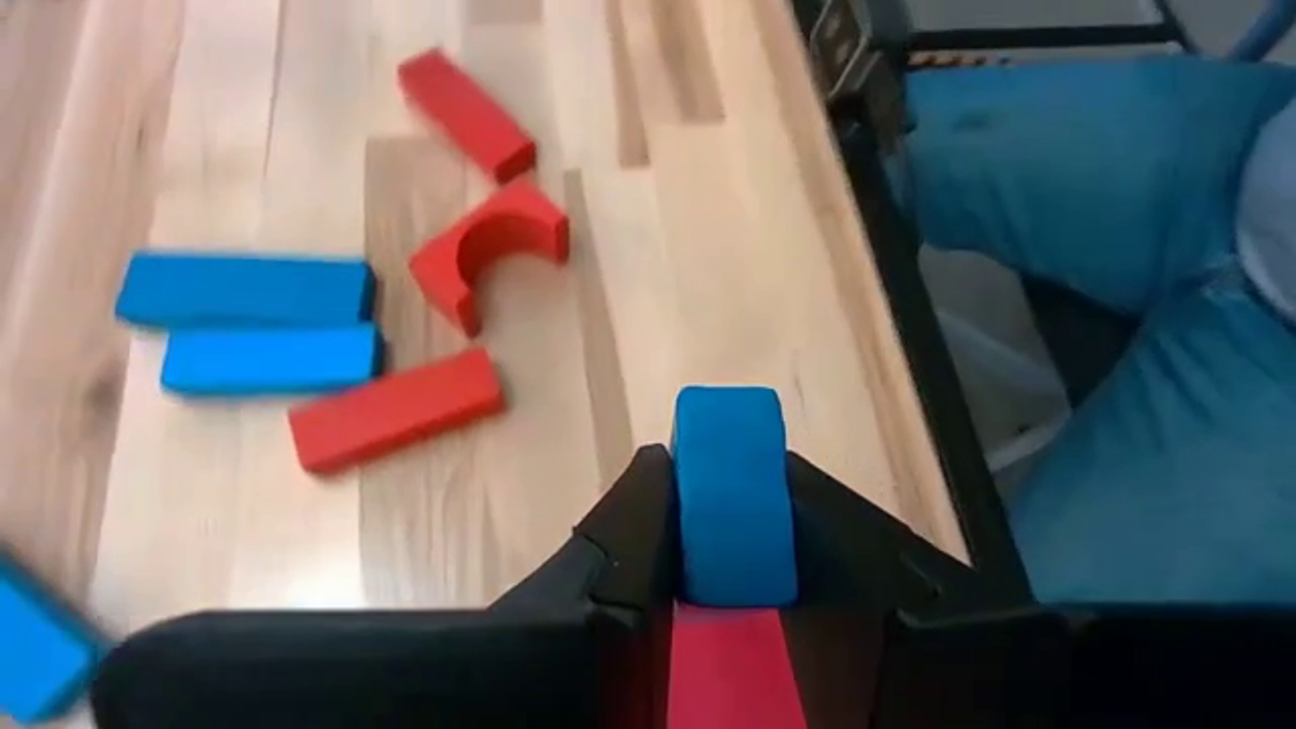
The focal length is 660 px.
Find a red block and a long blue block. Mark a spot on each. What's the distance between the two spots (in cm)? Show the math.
Red block: pixel (353, 426), depth ≈ 23.7 cm
Long blue block: pixel (227, 363), depth ≈ 24.0 cm
Gap in the image plane ≈ 5.3 cm
Depth gap = 24.0 - 23.7 = 0.3 cm
Distance = sqrt(gap in the image plane^2 + depth gap^2) = sqrt(5.3^2 + 0.3^2) = 5.3 cm
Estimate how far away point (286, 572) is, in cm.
22.9
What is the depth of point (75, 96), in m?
0.292
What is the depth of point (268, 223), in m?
0.281
